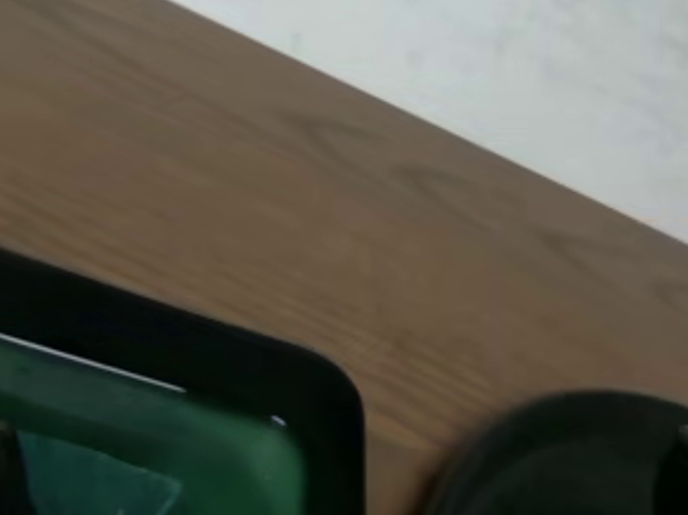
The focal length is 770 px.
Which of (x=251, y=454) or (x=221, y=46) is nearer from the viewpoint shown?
(x=251, y=454)

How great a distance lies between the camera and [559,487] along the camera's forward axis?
353mm

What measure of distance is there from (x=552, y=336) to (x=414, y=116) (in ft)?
0.767

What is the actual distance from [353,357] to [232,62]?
274 millimetres

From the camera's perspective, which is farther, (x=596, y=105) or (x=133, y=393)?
(x=596, y=105)

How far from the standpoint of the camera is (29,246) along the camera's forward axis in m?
0.333

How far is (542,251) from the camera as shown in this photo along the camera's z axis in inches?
21.04

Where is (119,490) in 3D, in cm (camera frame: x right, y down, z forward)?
(-6.7, 6.9, 23.4)

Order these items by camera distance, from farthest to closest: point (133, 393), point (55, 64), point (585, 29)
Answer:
point (585, 29), point (55, 64), point (133, 393)

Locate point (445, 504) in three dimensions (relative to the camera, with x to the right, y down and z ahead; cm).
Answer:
(4.0, 9.6, 30.9)

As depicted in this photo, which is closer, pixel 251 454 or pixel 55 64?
pixel 251 454

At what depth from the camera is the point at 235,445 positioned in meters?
0.295

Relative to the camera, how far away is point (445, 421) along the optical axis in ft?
1.190

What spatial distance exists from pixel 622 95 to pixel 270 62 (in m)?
0.272

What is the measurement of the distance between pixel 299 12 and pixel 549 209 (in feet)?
0.800

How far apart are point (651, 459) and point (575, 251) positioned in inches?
7.54

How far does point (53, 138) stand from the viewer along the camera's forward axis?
0.398 metres

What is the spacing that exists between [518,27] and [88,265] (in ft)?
1.230

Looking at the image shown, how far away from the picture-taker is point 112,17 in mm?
525

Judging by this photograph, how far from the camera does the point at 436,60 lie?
1.920 ft

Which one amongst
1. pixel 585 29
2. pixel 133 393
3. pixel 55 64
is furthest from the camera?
pixel 585 29

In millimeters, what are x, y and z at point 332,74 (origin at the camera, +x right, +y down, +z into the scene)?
(-10, -146, 601)

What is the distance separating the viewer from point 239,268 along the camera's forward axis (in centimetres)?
38.4
